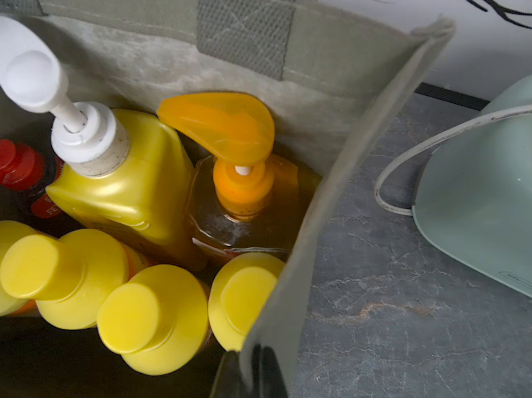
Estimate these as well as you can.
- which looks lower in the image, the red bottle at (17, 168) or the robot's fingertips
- The robot's fingertips are lower in the image.
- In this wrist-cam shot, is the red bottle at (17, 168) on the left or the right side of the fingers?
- Left, as far as I can tell.
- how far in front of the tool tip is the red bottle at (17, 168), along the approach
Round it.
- About 12 cm, forward only.
